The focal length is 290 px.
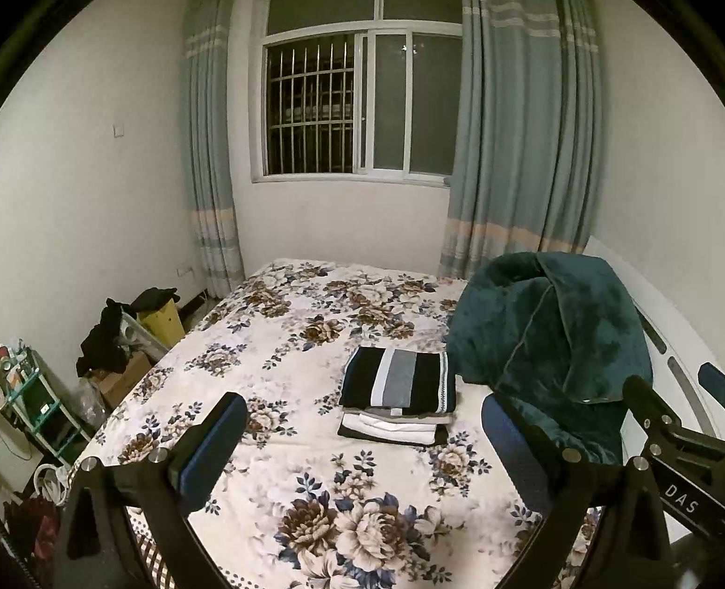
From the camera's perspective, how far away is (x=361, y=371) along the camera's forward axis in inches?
27.65

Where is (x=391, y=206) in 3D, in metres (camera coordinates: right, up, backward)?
(0.163, 0.501, -1.571)

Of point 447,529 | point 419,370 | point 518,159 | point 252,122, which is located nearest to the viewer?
point 447,529

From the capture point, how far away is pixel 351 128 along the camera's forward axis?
1556mm

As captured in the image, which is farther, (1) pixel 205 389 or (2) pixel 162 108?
(2) pixel 162 108

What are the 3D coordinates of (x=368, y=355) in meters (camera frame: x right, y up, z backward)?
(0.017, -0.165, -0.759)

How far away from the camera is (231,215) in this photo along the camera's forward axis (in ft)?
5.883

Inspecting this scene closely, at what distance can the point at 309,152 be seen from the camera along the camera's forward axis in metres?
1.710

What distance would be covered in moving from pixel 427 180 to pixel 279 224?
98.9 cm

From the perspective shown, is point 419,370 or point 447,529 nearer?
point 447,529

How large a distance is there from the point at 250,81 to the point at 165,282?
1.509m

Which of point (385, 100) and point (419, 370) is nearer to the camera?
point (419, 370)

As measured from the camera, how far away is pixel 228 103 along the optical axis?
4.722 ft

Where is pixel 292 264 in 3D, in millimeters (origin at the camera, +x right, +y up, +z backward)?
(-399, 176, -1600)

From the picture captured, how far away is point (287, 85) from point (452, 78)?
3.501 feet

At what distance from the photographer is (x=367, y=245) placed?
1.719 m

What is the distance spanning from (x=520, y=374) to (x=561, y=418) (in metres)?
0.201

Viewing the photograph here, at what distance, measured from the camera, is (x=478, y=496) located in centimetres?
53.1

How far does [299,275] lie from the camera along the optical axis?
4.843 feet

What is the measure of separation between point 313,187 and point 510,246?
3.944 ft

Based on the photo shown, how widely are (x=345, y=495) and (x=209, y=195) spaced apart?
6.152 ft

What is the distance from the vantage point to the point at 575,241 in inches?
49.99

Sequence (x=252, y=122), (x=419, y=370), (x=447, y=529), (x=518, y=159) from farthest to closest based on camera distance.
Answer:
(x=252, y=122) → (x=518, y=159) → (x=419, y=370) → (x=447, y=529)
